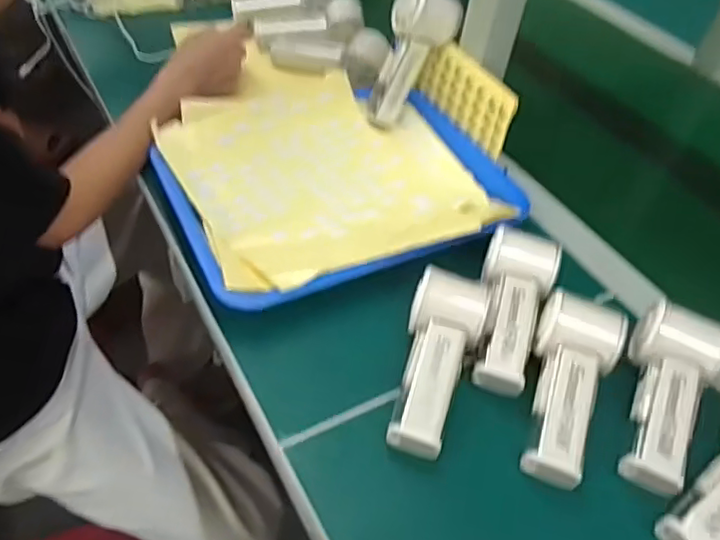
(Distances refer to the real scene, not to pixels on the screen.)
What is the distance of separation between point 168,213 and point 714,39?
778 millimetres

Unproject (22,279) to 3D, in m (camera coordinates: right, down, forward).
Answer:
(-0.411, 0.011, 0.724)

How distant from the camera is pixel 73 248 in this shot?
83.0 cm

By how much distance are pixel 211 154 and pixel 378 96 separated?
209mm

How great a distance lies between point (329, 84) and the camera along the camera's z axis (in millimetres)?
709

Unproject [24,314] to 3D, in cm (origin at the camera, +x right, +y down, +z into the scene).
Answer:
(-41.6, 5.5, 73.8)

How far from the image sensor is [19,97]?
5.325 feet

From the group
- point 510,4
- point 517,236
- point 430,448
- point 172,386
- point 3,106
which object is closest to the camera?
point 430,448

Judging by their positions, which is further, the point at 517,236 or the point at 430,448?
the point at 517,236

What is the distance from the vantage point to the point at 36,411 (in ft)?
2.203

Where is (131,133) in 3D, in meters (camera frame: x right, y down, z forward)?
(-0.236, -0.141, 0.619)

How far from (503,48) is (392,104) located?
13.6 centimetres

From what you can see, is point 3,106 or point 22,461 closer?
point 22,461

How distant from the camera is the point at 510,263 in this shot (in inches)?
21.58

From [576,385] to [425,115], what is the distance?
381 millimetres

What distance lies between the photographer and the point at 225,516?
751 mm

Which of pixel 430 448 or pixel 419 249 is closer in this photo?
pixel 430 448

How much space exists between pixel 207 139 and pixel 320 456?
0.360 meters

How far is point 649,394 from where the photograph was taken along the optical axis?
48.7 centimetres

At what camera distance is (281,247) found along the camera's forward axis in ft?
1.841

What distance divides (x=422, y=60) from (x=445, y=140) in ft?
0.305

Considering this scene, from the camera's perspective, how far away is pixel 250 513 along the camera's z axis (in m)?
0.769

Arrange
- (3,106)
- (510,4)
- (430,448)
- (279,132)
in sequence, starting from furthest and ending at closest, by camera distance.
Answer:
(3,106) → (279,132) → (510,4) → (430,448)
